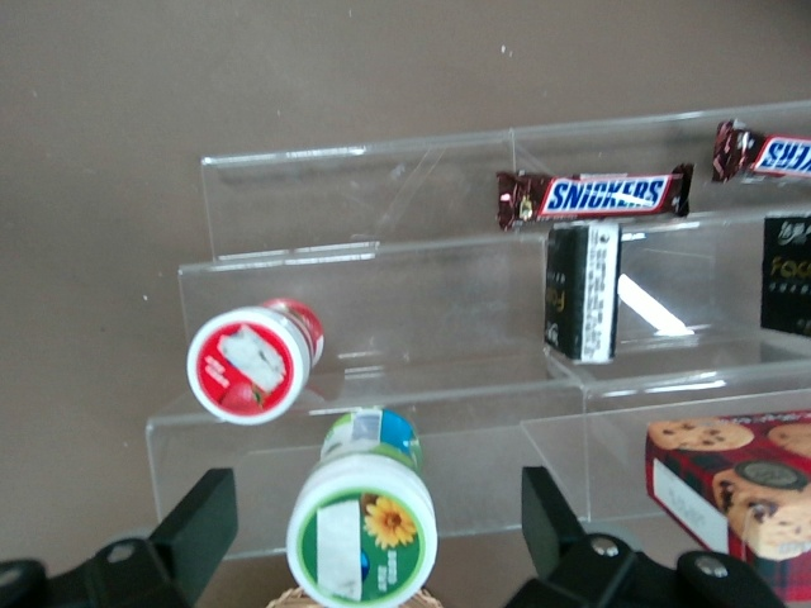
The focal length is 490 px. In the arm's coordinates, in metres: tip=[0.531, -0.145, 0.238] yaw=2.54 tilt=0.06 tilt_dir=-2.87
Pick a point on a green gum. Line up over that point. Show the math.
Green gum: at (364, 519)
Spot straight below the gripper: (389, 345)
Gap right in the picture ≈ -0.007 m
Gap up in the picture ≈ -0.025 m
Picture right, in the arm's axes = (cos(yaw), sin(yaw)) = (cos(2.54), sin(2.54)) = (-0.824, 0.566)
Picture up, in the arm's axes = (-sin(yaw), cos(yaw)) = (-0.566, -0.824)
Move = gap right * picture right + gap up * picture up = -0.007 * (-0.824, 0.566) + (-0.025) * (-0.566, -0.824) = (0.020, 0.017) m
Goal = tip + move = (0.531, -0.145) + (0.020, 0.017) = (0.551, -0.128) m
Length of the move = sqrt(0.020^2 + 0.017^2) = 0.026 m
Lined up before the move (within 0.02 m)? 0.026 >= 0.02, so no
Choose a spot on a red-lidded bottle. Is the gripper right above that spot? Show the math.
Red-lidded bottle: at (251, 364)
Spot straight below the gripper: (389, 345)
Gap right in the picture ≈ -0.062 m
Gap up in the picture ≈ 0.021 m (measured in the arm's xy plane; from this camera angle, the point appears below the landing spot)
Picture right, in the arm's axes = (cos(yaw), sin(yaw)) = (cos(2.54), sin(2.54)) = (-0.824, 0.566)
Picture up, in the arm's axes = (-sin(yaw), cos(yaw)) = (-0.566, -0.824)
Move = gap right * picture right + gap up * picture up = -0.062 * (-0.824, 0.566) + 0.021 * (-0.566, -0.824) = (0.039, -0.052) m
Goal = tip + move = (0.531, -0.145) + (0.039, -0.052) = (0.570, -0.197) m
Length of the move = sqrt(0.039^2 + (-0.052)^2) = 0.065 m
Lined up (within 0.02 m)? 0.065 >= 0.02, so no
